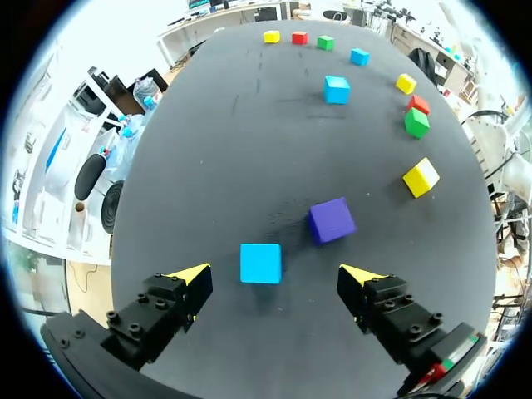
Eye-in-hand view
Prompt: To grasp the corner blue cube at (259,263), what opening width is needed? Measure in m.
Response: 0.03 meters

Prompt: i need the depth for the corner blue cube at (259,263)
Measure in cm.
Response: 13 centimeters

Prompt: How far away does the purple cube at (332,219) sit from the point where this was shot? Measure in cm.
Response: 13 centimeters

